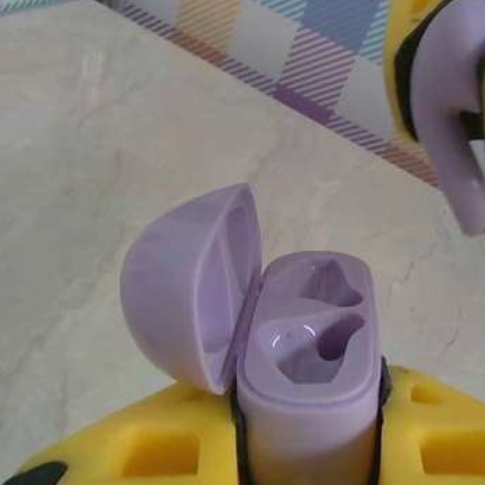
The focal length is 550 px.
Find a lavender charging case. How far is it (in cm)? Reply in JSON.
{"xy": [289, 328], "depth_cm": 8.1}
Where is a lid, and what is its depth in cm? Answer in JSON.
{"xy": [193, 265], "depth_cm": 6.8}
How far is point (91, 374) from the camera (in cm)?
33.2
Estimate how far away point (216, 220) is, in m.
0.08
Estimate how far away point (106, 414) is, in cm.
31.6
